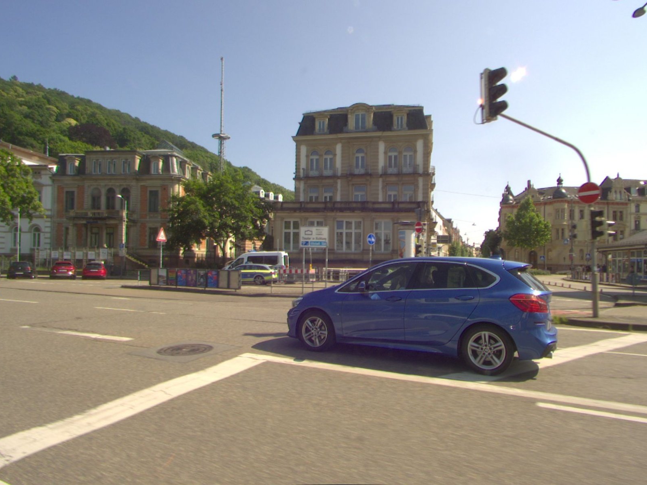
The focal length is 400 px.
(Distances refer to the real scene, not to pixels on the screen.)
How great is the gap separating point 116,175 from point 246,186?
1627 centimetres

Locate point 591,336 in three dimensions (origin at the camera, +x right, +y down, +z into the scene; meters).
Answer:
(5.96, 2.01, 8.54)

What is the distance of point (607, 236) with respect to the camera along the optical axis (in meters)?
10.6

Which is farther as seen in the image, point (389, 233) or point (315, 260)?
point (389, 233)

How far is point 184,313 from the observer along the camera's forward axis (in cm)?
1155

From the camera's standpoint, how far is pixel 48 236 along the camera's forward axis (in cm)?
4839

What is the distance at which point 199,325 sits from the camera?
9189mm

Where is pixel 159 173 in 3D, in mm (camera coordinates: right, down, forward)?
(-19084, -7775, 47240)

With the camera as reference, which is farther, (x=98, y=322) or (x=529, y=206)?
(x=529, y=206)

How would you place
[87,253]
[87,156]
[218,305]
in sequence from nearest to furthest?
1. [218,305]
2. [87,253]
3. [87,156]

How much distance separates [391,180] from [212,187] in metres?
19.0

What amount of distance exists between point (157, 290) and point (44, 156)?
152 ft

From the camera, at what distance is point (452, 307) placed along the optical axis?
5.37m

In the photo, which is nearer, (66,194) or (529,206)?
(66,194)

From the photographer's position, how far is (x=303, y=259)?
126 ft

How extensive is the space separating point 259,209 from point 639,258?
40528 mm

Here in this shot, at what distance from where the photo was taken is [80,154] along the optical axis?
162 feet

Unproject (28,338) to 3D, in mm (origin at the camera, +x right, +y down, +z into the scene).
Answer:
(-5265, 1655, 7299)

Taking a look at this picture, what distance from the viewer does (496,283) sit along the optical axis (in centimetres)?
531

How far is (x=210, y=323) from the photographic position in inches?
374

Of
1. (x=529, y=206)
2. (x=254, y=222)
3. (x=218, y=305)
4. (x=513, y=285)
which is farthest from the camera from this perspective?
(x=529, y=206)

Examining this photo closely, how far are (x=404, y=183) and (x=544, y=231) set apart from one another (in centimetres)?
3895

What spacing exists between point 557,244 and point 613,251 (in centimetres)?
3312
